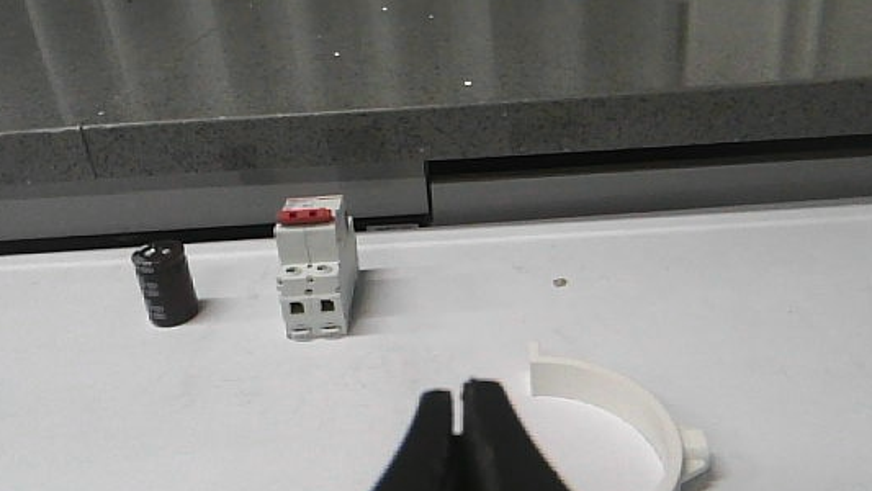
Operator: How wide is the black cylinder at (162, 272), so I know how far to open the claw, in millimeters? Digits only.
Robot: 29
